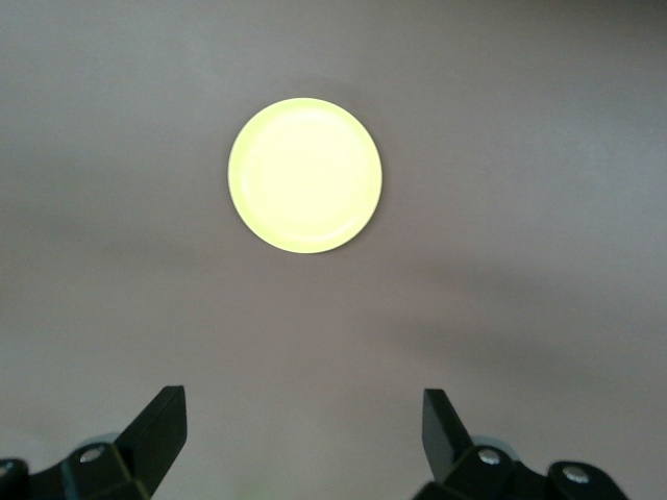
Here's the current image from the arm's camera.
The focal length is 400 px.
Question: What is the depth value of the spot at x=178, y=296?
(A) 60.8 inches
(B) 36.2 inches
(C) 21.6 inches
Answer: C

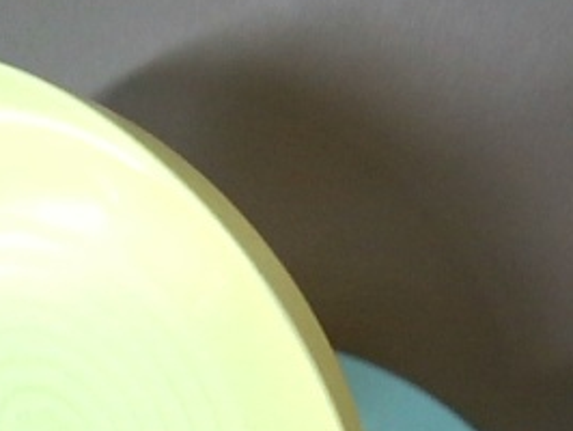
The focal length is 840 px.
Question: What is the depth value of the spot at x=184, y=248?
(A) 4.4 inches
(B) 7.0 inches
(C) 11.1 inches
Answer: B

